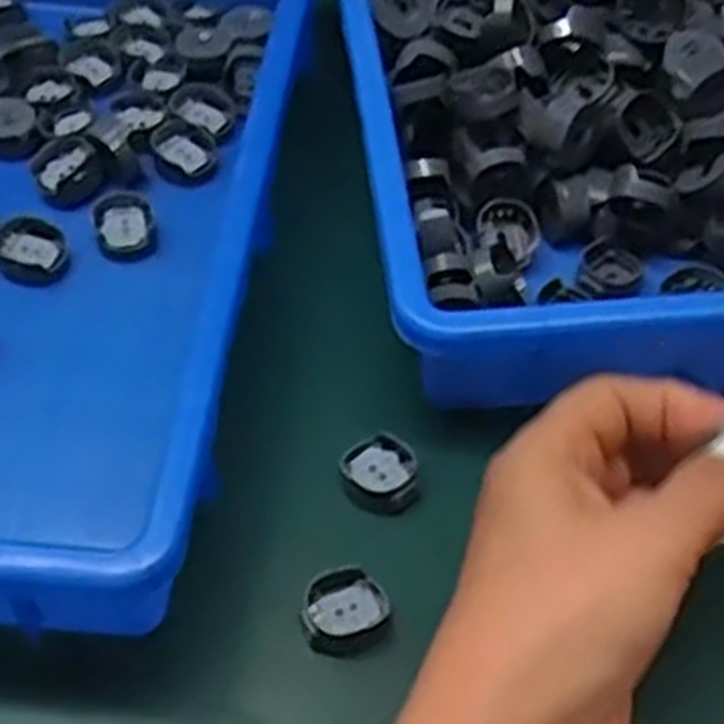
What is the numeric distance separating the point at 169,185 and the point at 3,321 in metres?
0.098

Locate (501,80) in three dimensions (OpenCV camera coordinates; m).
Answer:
(0.058, -0.114, 0.483)

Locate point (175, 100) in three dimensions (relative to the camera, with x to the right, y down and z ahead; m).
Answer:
(-0.084, -0.117, 0.544)

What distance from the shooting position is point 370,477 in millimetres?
413

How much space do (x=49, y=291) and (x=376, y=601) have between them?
19.3 cm

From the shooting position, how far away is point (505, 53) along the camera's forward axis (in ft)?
1.638

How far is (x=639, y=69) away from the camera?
1.693ft

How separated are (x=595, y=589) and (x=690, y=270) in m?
0.246

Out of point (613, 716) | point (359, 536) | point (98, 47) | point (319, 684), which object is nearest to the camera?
point (613, 716)

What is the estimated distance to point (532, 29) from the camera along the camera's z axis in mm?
509

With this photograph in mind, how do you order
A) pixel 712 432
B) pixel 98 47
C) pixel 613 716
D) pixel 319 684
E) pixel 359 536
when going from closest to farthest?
pixel 613 716 → pixel 712 432 → pixel 319 684 → pixel 359 536 → pixel 98 47

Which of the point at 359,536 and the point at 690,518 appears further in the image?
the point at 359,536

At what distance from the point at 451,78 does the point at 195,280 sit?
0.133 meters

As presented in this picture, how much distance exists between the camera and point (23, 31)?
573 millimetres

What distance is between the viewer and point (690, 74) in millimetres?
486

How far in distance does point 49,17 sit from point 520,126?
0.819 feet

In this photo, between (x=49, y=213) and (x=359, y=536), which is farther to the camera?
(x=49, y=213)

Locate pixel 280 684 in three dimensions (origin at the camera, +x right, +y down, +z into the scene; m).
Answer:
(-0.026, 0.105, 0.365)

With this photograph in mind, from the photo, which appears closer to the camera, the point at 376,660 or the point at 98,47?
the point at 376,660

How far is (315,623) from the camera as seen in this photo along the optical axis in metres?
0.372

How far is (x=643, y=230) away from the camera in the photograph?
0.480m

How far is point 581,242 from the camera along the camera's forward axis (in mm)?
497

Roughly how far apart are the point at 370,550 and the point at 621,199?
18.6 centimetres
